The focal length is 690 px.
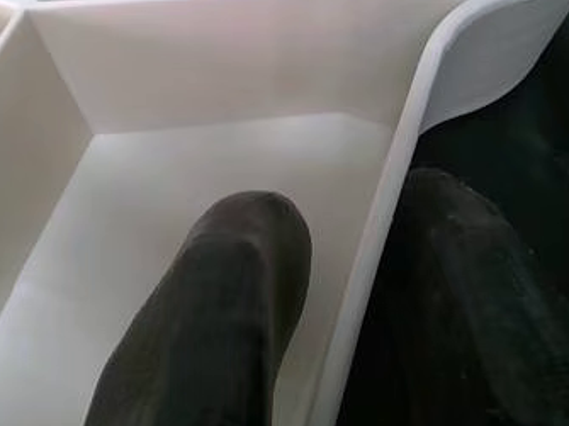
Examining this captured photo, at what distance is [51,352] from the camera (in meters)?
0.121

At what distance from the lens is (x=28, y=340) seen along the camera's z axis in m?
0.123

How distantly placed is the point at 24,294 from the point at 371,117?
2.82 inches

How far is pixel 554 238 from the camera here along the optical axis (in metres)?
0.117

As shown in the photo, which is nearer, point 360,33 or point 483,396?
point 483,396

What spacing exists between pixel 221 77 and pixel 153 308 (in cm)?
6.0

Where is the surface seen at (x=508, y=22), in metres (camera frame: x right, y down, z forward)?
(0.033, -0.028, 0.100)

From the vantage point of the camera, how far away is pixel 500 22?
0.324 ft

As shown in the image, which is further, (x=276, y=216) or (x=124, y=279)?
(x=124, y=279)

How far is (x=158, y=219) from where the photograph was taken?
131mm

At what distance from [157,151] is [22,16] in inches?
1.43

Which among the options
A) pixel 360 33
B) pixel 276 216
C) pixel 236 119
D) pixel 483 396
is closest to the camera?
pixel 483 396

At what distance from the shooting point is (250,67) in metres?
0.116

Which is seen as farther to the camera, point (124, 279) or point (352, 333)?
point (124, 279)

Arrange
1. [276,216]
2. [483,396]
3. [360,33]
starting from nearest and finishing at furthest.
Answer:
[483,396]
[276,216]
[360,33]

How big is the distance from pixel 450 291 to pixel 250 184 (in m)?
0.067

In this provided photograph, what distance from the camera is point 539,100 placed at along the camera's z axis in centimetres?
12.9

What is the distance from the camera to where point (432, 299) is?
0.233ft

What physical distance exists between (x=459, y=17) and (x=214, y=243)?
4.8cm

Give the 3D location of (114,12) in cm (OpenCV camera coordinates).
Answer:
(-2.8, -3.3, 11.1)

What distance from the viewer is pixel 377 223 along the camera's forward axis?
0.076 meters

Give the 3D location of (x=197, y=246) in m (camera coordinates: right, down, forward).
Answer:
(-0.009, 0.004, 0.074)

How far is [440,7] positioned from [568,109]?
1.68 inches
